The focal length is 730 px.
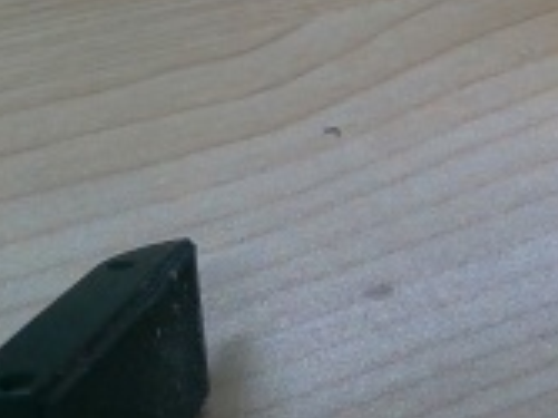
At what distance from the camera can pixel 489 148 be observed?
11.7 cm

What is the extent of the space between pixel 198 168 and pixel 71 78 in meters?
0.032

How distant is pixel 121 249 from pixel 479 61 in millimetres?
68

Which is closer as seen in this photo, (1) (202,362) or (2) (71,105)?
(1) (202,362)

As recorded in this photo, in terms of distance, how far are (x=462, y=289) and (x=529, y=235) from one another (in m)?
0.014

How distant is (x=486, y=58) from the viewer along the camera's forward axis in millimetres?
127

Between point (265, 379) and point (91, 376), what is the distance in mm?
39

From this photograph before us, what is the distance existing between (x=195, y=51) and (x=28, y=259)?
4.6 centimetres

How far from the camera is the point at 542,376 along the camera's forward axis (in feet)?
0.317

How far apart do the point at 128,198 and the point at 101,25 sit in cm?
3.9

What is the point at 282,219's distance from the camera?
0.117m

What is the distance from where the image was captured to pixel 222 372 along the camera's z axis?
0.347 feet

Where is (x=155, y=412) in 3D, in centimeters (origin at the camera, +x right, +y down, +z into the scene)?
(-1.3, 2.2, 8.0)

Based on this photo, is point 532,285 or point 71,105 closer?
point 532,285

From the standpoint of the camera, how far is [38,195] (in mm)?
126

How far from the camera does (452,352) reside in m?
0.101

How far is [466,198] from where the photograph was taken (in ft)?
0.371

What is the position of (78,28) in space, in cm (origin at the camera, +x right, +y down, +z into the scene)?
(-3.6, -3.3, 14.5)

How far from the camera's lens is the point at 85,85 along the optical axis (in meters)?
0.137

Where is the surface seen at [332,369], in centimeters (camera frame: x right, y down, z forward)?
(0.8, 2.3, 10.3)

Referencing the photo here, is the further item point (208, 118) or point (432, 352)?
point (208, 118)
